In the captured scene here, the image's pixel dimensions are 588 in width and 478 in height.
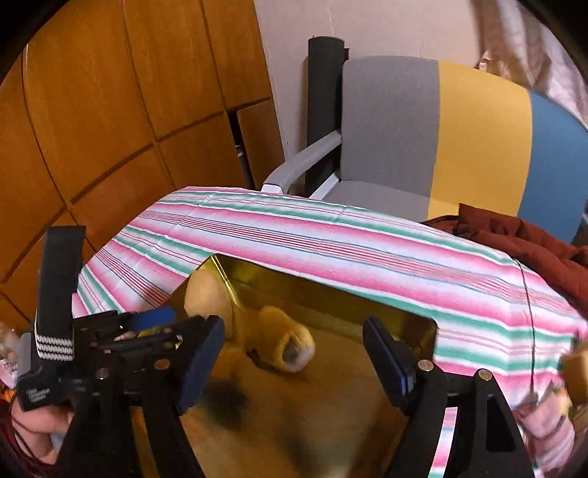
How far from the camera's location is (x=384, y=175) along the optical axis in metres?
0.77

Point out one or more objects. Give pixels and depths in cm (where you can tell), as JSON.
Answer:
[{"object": "chair", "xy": [441, 129], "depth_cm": 55.0}, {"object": "gold metal tin", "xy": [331, 298], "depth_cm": 22.2}, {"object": "dark red jacket", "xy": [533, 243]}]

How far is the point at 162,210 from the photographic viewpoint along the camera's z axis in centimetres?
53.7

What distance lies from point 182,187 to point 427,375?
3.078ft

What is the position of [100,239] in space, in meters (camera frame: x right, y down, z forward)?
(-0.633, -0.059, 0.539)

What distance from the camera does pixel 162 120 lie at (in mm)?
612

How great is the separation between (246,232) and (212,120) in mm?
733

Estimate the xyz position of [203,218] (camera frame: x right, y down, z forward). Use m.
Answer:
(-0.194, -0.083, 0.456)

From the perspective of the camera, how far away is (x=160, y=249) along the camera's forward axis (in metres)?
0.40

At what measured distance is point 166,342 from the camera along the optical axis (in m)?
0.13

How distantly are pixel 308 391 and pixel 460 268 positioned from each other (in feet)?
0.83

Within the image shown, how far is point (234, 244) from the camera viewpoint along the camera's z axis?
37.3 cm

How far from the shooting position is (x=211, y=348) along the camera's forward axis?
0.303 ft

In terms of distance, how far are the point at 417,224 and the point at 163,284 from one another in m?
0.43

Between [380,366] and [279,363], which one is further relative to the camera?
[279,363]

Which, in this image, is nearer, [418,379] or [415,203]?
[418,379]

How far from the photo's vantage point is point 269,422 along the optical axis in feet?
0.56

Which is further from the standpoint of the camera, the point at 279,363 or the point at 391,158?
the point at 391,158
